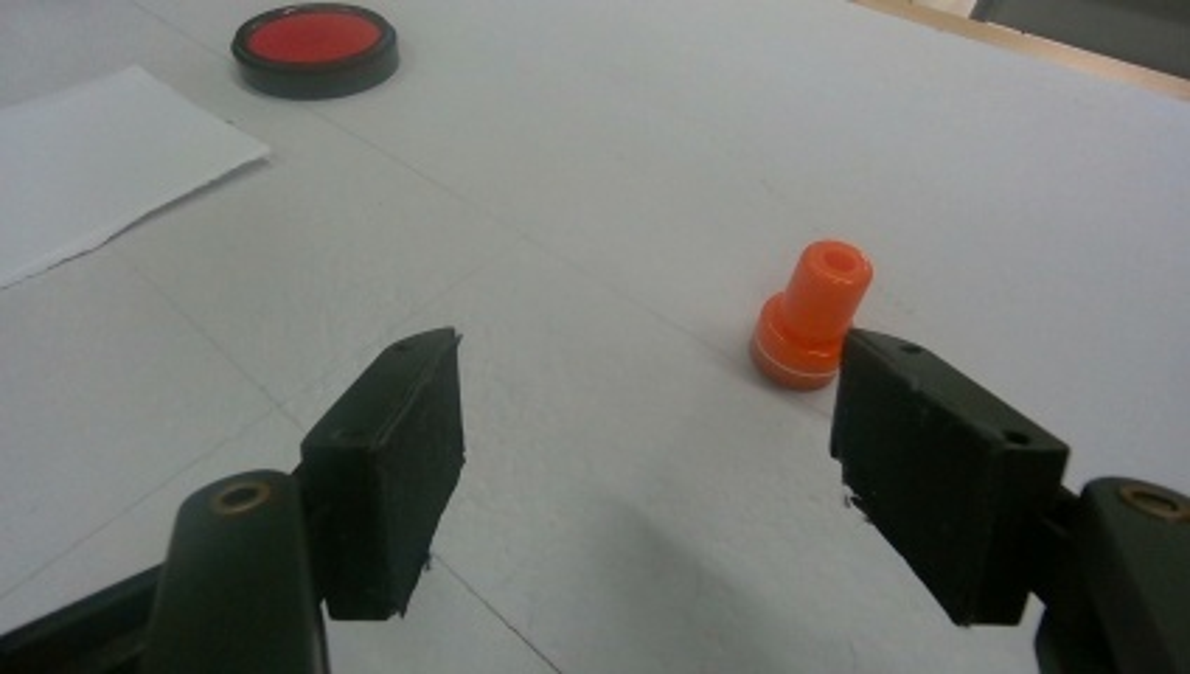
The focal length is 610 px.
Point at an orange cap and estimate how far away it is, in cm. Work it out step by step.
Pixel: (804, 324)
Endpoints: (784, 382), (835, 242)
Size in the image = √((835 − 784)² + (382 − 242)²) = 149 px
True size ≈ 3.9 cm
Distance = focal length × true size / size in the image = 610 × 3.9 / 149 = 16.0 cm
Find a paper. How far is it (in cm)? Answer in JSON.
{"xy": [113, 147], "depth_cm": 22.5}
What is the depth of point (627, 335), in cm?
17.9
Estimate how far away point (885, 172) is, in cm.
24.5
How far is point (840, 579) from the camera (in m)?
0.14
